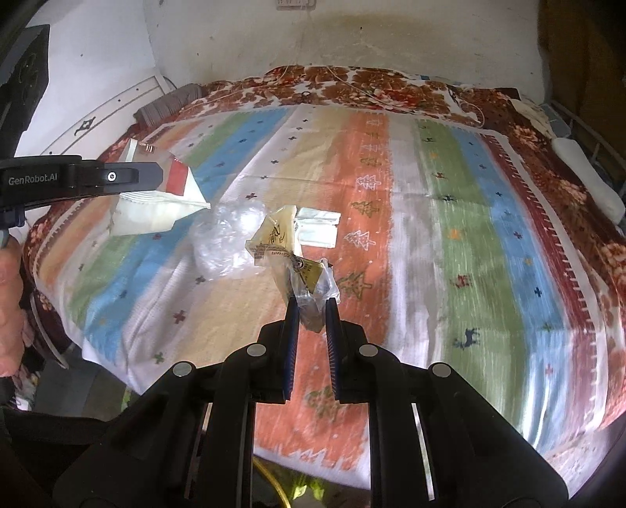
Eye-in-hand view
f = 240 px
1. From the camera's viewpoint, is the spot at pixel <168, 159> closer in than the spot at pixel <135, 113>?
yes
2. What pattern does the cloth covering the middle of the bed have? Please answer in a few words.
Multicoloured stripes with small printed motifs
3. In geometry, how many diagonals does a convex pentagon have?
A convex pentagon has five diagonals.
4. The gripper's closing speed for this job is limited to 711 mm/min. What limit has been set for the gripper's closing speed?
The gripper's closing speed is limited to 711 mm/min.
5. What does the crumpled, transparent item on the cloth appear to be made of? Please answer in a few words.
Thin clear plastic
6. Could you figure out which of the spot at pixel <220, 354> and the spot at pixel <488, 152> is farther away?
the spot at pixel <488, 152>
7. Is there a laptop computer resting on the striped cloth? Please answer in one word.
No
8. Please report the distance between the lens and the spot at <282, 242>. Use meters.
roughly 0.133 m
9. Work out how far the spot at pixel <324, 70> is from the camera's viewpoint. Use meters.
roughly 0.857 m
